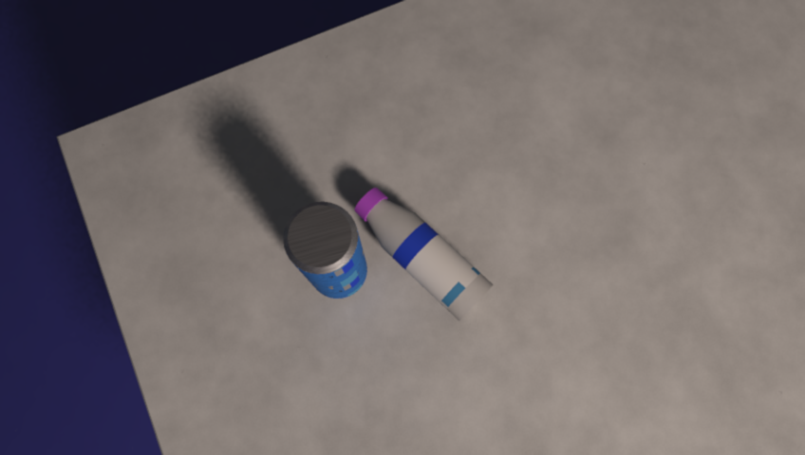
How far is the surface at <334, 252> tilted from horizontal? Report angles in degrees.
0°
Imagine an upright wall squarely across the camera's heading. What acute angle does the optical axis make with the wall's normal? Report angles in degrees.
75°
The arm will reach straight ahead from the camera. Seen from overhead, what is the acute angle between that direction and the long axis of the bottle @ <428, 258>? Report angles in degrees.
47°
